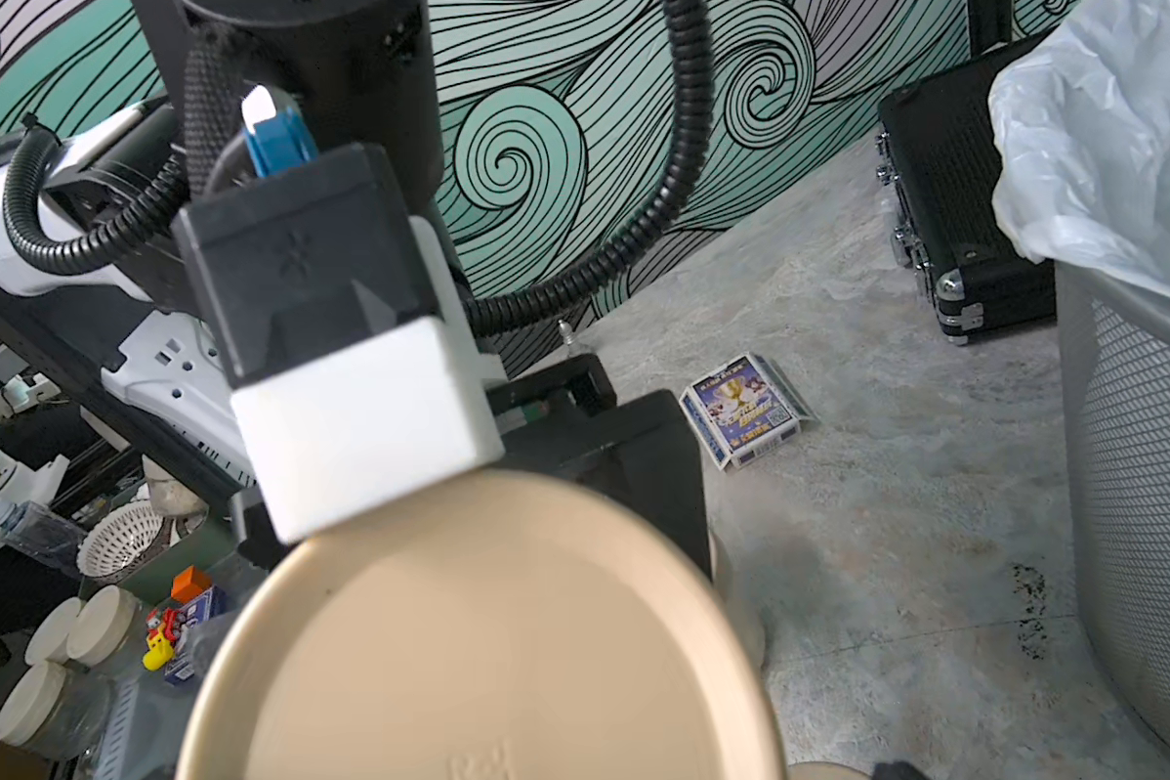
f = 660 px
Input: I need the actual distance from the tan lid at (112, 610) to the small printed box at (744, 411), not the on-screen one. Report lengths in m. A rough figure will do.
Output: 0.70 m
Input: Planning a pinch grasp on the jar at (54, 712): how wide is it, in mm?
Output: 103 mm
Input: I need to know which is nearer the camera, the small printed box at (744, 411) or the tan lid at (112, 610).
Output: The small printed box
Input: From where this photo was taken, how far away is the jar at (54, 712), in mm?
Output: 695 mm
